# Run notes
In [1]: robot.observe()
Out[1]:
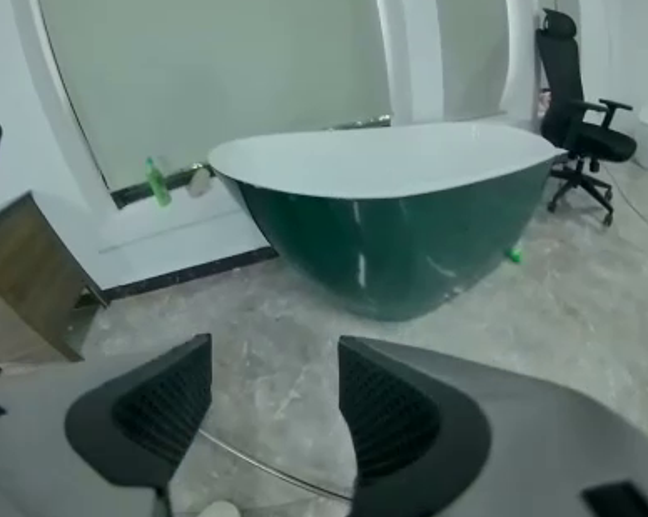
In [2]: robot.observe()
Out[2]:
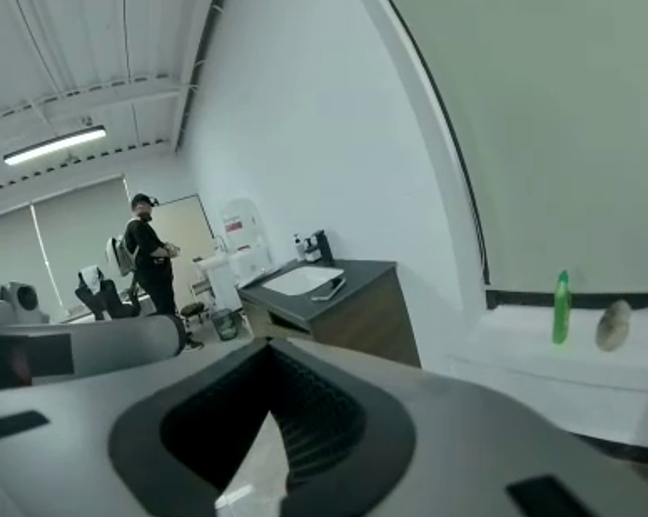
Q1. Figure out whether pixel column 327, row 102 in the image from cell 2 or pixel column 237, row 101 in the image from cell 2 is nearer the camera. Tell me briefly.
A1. Pretty sure it's pixel column 327, row 102 in the image from cell 2.

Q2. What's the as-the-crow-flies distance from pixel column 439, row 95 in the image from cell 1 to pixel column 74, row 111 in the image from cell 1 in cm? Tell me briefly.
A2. Estimated: 185.0 cm.

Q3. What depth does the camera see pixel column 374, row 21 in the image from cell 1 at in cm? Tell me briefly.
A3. The camera is 94.2 cm from pixel column 374, row 21 in the image from cell 1.

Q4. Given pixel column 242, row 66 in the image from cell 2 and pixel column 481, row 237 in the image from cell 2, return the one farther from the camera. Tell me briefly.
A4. Pixel column 242, row 66 in the image from cell 2 is more distant.

